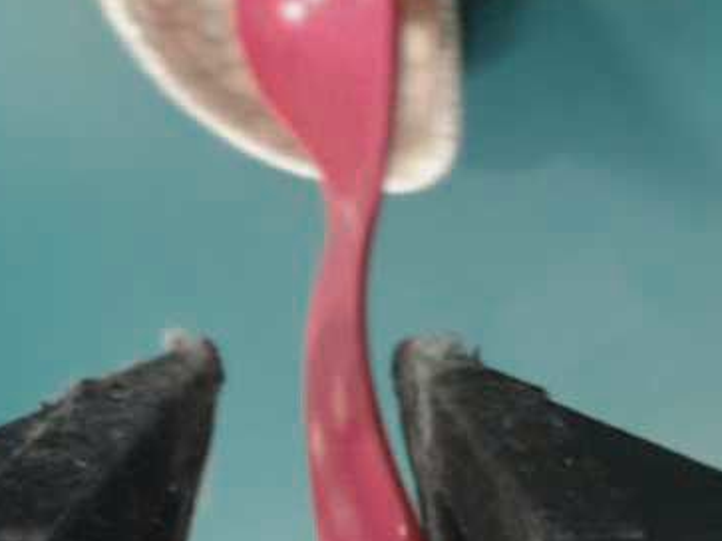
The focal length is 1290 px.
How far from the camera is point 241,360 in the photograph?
0.28 meters

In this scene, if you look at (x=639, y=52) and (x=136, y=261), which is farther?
(x=136, y=261)

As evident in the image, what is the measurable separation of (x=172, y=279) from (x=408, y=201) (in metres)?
0.06

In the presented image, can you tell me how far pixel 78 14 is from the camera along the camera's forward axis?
28.1 centimetres

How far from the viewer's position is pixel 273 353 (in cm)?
27.9

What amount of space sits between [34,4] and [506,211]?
11.5 cm

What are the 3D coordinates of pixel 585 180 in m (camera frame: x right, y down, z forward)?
(0.042, -0.017, 0.246)

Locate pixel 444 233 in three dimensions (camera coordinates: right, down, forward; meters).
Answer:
(0.017, -0.007, 0.259)

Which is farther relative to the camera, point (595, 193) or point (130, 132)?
point (130, 132)

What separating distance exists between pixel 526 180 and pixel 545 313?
26mm

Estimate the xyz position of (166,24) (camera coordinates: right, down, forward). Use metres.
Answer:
(-0.037, -0.047, 0.246)

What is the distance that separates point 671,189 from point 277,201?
8.1 cm

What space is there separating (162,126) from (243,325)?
1.82 inches

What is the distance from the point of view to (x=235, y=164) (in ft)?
0.90

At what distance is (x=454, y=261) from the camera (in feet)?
0.85

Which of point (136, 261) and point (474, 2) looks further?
point (136, 261)

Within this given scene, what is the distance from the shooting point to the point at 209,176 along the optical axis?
276 mm

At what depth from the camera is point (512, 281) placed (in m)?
0.26

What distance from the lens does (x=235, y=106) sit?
0.791 feet

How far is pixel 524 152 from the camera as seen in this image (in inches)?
9.81

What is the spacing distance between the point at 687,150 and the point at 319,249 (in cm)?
7.7
